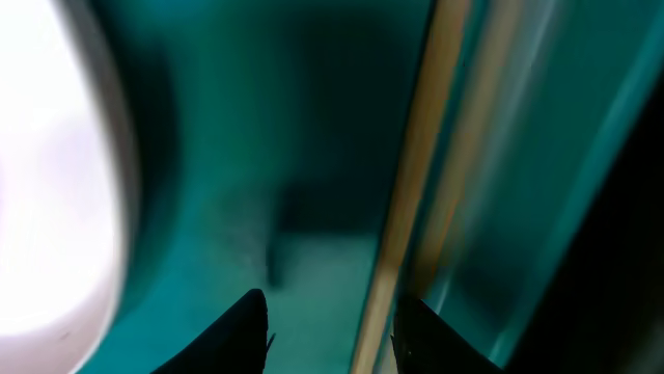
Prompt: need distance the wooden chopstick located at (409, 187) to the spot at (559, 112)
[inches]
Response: 1.4

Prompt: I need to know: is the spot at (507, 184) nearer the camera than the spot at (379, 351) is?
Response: Yep.

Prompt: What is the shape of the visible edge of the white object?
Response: Its visible edge is curved.

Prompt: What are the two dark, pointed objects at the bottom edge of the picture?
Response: The gripper's fingertips.

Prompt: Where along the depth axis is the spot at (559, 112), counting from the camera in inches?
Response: 2.8

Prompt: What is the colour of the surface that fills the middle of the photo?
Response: The surface is teal.

